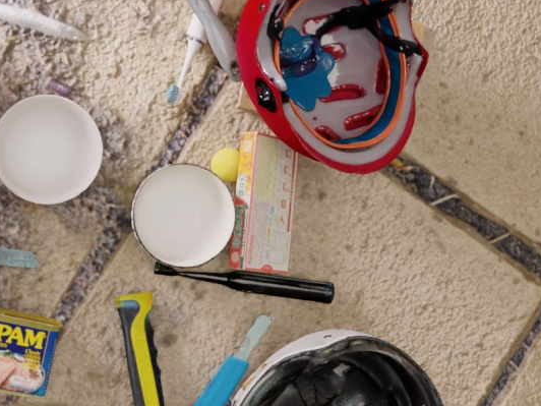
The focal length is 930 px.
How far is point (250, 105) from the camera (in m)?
1.108
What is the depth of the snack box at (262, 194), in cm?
106.9
